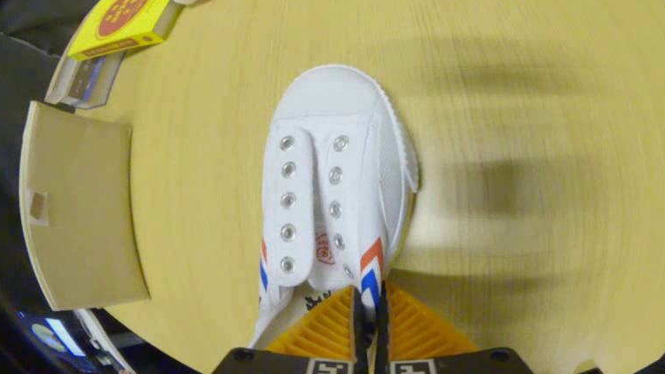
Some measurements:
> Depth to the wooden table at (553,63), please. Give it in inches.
About 5.1 inches.
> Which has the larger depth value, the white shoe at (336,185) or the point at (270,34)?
The point at (270,34).
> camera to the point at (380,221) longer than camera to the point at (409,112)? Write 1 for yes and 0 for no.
0
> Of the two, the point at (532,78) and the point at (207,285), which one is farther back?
The point at (207,285).
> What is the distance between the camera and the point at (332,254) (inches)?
About 5.9 inches.
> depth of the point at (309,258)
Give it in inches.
About 5.5 inches.
